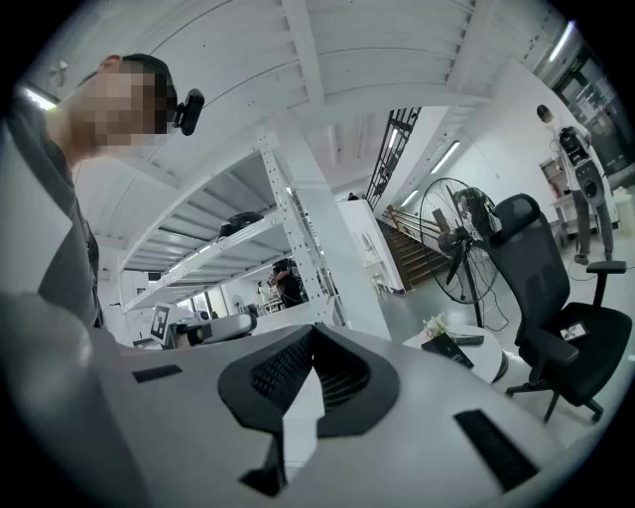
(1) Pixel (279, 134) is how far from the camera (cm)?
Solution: 113.5 cm
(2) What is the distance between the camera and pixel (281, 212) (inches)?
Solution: 21.0 in
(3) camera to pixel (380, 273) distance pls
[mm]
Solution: 3223 mm
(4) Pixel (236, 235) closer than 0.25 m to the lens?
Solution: nope
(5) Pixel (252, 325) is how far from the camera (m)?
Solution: 0.188 m
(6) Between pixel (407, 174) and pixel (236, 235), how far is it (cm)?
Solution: 386.9 cm
